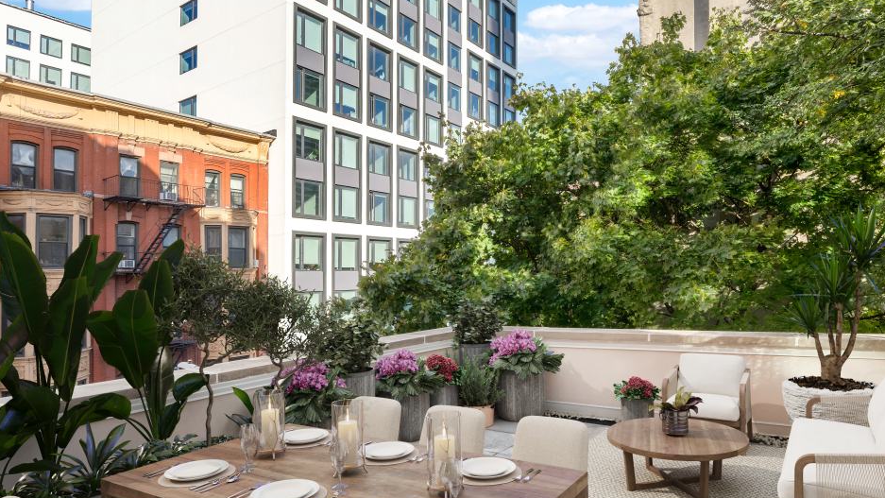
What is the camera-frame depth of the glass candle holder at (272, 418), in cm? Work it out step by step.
Edge pixels: (270, 387), (269, 457)
Physical size across the view ≈ 33.6 cm
Size in pixels = √((270 − 269)² + (457 − 387)²) = 70 px
Focal length ≈ 610 px
Distance = focal length × physical size ÷ size in pixels = 610 × 33.6 ÷ 70 = 292.8 cm
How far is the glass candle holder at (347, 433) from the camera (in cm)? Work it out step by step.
Edge pixels: (347, 399), (347, 468)
Physical size across the view ≈ 30.3 cm
Size in pixels = 468 − 399 = 69 px
Distance = focal length × physical size ÷ size in pixels = 610 × 30.3 ÷ 69 = 267.9 cm
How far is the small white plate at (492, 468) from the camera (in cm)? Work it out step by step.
Edge pixels: (461, 468), (517, 468)
Physical size across the view ≈ 24.1 cm
Size in pixels = 517 − 461 = 56 px
Distance = focal length × physical size ÷ size in pixels = 610 × 24.1 ÷ 56 = 262.5 cm
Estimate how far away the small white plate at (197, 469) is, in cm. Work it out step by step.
Edge pixels: (163, 476), (230, 465)
Physical size across the view ≈ 28.9 cm
Size in pixels = √((230 − 163)² + (476 − 465)²) = 68 px
Distance = focal length × physical size ÷ size in pixels = 610 × 28.9 ÷ 68 = 259.2 cm
